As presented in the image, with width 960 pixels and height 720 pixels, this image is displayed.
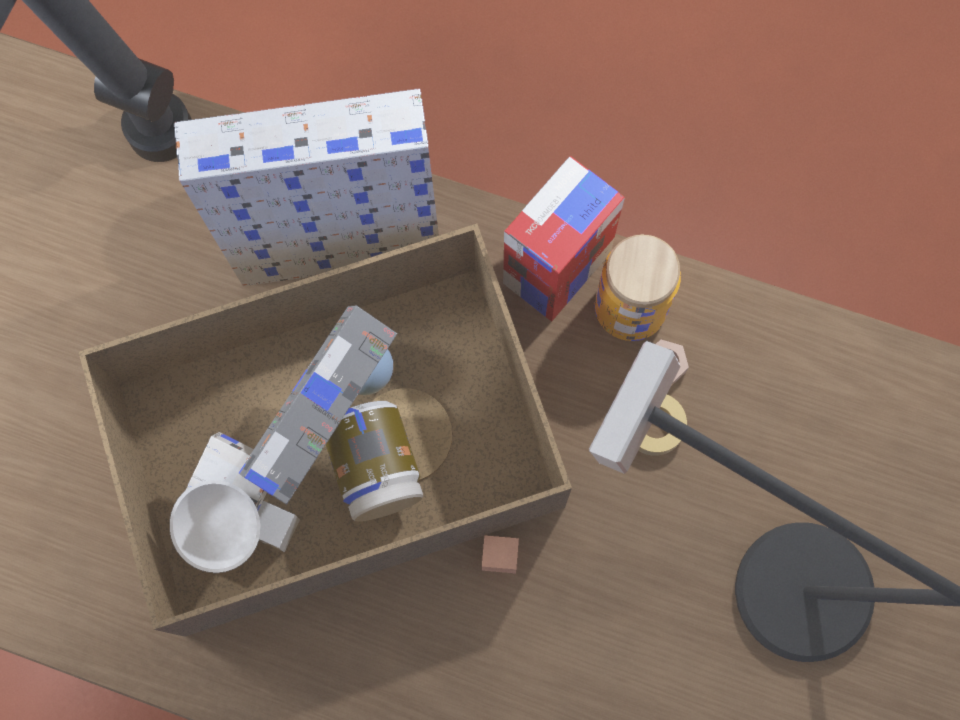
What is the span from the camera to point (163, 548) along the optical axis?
1267 mm

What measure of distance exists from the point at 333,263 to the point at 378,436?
19.7cm

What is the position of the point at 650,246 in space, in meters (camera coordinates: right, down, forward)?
(0.156, -0.104, 1.221)

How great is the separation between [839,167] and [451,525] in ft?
4.022

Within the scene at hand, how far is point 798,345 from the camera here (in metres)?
1.322

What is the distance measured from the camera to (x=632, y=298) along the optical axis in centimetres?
120.9

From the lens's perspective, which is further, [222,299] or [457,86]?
[457,86]

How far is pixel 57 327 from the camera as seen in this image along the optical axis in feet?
4.383

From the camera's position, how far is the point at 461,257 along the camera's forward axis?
4.240 ft

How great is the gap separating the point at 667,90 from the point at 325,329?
1.039m

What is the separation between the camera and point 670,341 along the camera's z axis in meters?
1.325

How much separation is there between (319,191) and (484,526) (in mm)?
338

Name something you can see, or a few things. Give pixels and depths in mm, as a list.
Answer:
- cube (276, 526): 1246 mm

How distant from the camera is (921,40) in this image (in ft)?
7.169

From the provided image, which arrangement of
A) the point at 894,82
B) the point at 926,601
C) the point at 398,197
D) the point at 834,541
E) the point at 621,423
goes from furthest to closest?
the point at 894,82
the point at 834,541
the point at 398,197
the point at 926,601
the point at 621,423

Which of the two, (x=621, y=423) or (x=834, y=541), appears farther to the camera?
(x=834, y=541)

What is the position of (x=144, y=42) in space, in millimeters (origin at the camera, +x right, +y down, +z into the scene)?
(-553, -524, 2201)

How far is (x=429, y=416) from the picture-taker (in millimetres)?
1301
